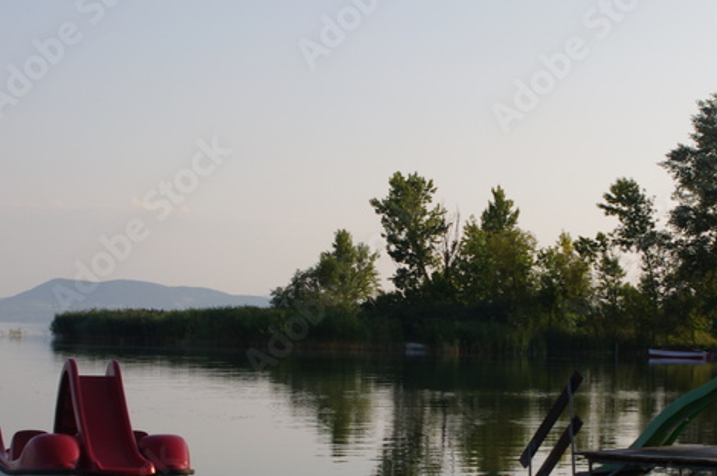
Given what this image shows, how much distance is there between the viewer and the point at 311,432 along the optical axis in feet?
108

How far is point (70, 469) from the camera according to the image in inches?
799

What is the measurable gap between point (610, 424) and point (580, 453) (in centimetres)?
1325

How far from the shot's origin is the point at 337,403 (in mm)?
42978

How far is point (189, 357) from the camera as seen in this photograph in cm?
7494

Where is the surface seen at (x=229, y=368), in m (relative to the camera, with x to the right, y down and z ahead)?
(-6.27, 6.42, 63.50)

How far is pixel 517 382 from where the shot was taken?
184 ft

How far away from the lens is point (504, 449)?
97.5 feet

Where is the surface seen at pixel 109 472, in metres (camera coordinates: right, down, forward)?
(-3.88, 3.68, 20.40)

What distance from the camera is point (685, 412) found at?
22491 millimetres

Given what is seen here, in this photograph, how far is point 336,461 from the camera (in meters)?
27.2

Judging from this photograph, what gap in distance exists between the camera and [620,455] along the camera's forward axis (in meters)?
21.6

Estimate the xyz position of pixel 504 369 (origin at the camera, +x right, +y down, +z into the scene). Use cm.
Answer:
(776, 704, 6774)
